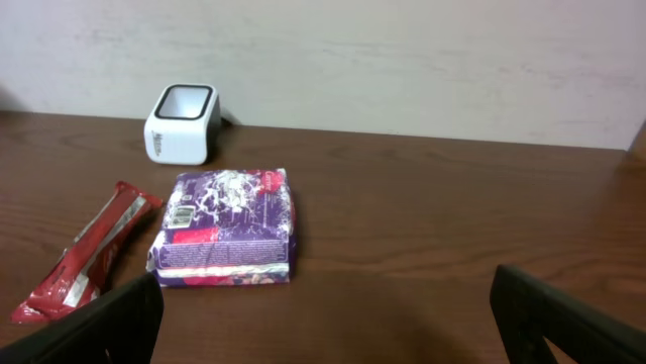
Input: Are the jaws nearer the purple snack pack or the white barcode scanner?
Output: Should be the purple snack pack.
